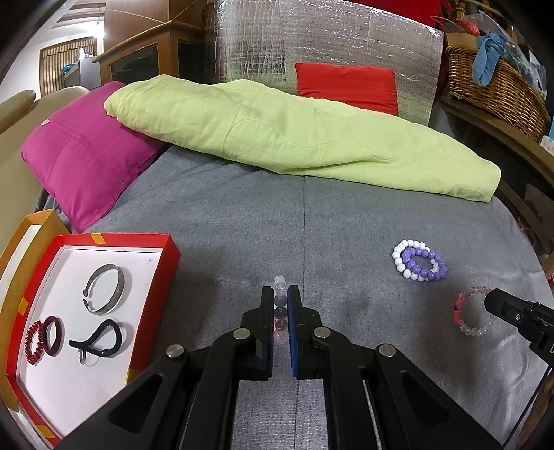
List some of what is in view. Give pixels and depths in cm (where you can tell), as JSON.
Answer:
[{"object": "red cushion", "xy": [346, 87], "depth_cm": 62.5}, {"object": "wicker basket", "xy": [495, 87]}, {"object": "black hair tie", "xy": [100, 338]}, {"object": "red bead bracelet", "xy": [34, 343]}, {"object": "folded green quilt", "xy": [294, 138], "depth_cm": 31.5}, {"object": "silver bangle", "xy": [104, 289]}]

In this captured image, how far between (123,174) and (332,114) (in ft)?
1.396

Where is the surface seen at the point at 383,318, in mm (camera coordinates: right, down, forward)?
(98, 75, 168)

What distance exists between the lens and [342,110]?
419 mm

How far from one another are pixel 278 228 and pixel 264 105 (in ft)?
0.881

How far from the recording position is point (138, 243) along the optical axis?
0.197 meters

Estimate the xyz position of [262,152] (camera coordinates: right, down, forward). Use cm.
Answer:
(-2.2, -13.5, 31.5)

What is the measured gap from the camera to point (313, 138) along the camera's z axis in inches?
12.60

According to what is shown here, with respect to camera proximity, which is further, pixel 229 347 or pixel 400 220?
pixel 400 220

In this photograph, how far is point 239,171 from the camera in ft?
1.138

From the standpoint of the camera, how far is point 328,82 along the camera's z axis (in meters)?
0.635

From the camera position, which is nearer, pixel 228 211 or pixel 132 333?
pixel 132 333

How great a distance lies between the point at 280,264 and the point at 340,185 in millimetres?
190

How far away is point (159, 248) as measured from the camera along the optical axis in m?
0.199

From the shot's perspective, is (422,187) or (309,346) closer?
(309,346)

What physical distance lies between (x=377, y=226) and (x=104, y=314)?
1.105 feet

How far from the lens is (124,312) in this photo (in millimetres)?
157

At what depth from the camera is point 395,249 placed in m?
0.222
